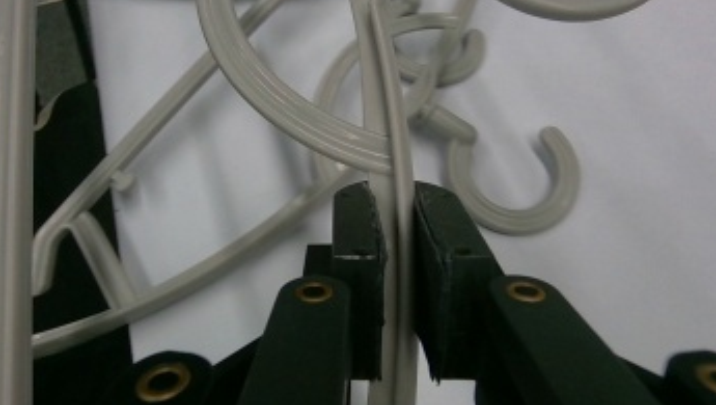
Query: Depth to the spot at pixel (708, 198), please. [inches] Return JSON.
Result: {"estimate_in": 8.4}
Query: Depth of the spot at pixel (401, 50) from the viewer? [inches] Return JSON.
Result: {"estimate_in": 9.9}
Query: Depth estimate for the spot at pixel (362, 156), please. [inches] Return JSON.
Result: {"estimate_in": 3.9}
